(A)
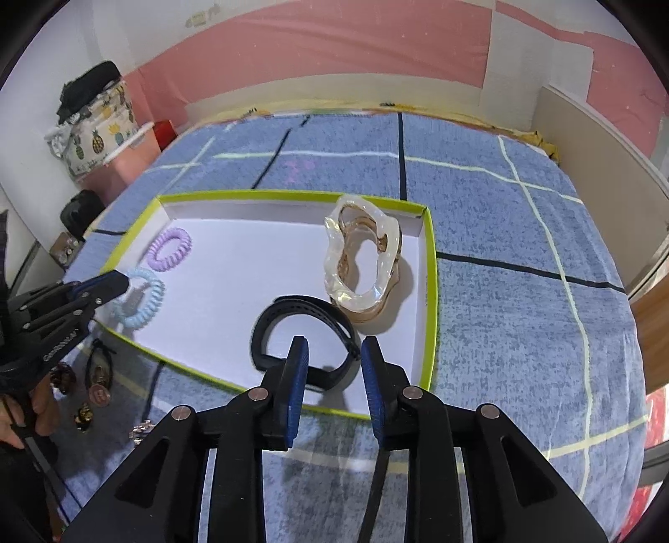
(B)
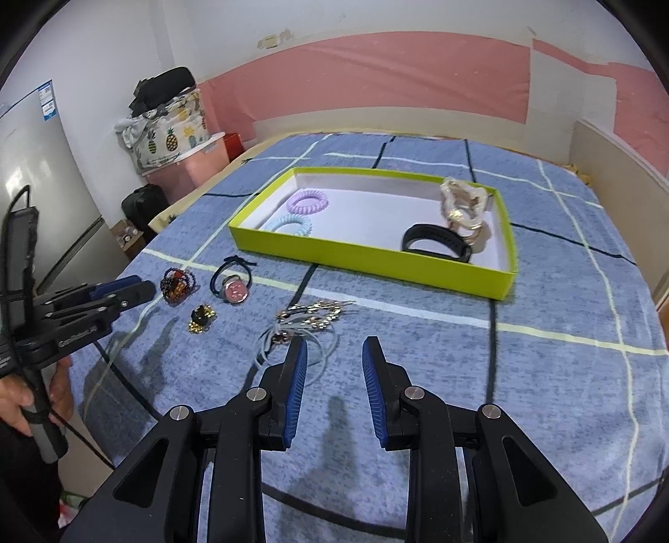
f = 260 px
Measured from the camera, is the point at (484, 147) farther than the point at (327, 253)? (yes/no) yes
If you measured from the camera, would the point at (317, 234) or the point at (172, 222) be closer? point at (317, 234)
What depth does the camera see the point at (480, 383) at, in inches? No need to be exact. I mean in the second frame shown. 6
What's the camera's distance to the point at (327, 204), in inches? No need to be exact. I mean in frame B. 12
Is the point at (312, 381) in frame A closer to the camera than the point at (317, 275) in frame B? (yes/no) yes
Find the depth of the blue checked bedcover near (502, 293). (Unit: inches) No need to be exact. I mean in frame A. 7
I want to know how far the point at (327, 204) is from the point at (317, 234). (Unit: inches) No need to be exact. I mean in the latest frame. 2
